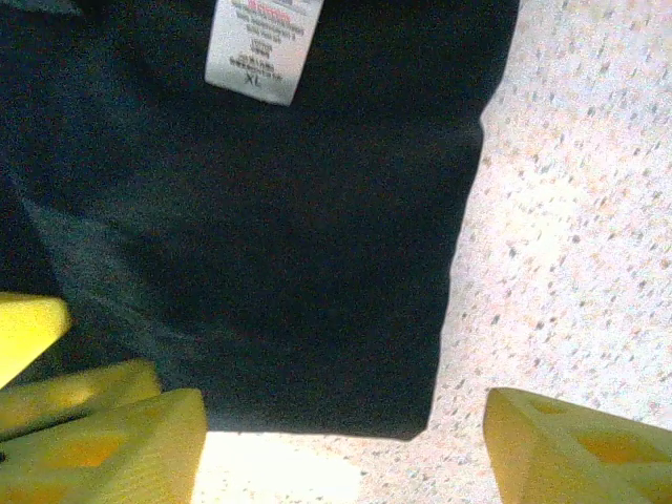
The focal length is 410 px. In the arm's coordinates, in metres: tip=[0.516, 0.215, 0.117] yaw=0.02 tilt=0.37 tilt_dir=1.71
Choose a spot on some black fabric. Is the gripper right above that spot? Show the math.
Black fabric: pixel (250, 246)
Where the gripper would land: (351, 328)
Offset right in the image ≈ -0.037 m
Offset up in the image ≈ 0.033 m
Image right, in the arm's axes = (cos(yaw), sin(yaw)) = (cos(0.02), sin(0.02)) = (1.000, 0.020)
Image up, in the arm's axes = (-sin(yaw), cos(yaw)) = (-0.020, 1.000)
Move = offset right · image right + offset up · image up = -0.037 · (1.000, 0.020) + 0.033 · (-0.020, 1.000) = (-0.038, 0.032) m
New position = tip + move = (0.516, 0.215) + (-0.038, 0.032) = (0.478, 0.247) m
Distance to move = √((-0.038)² + 0.032²) = 0.050 m
Lined up (within 0.02 m)? 0.050 ≥ 0.02, so no
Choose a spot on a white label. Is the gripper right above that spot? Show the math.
White label: pixel (259, 37)
Where the gripper would land: (351, 328)
Offset right in the image ≈ -0.028 m
Offset up in the image ≈ 0.101 m
Image right, in the arm's axes = (cos(yaw), sin(yaw)) = (cos(0.02), sin(0.02)) = (1.000, 0.020)
Image up, in the arm's axes = (-sin(yaw), cos(yaw)) = (-0.020, 1.000)
Move = offset right · image right + offset up · image up = -0.028 · (1.000, 0.020) + 0.101 · (-0.020, 1.000) = (-0.030, 0.100) m
New position = tip + move = (0.516, 0.215) + (-0.030, 0.100) = (0.486, 0.315) m
Distance to move = √((-0.030)² + 0.100²) = 0.104 m
Lined up (within 0.02 m)? 0.104 ≥ 0.02, so no
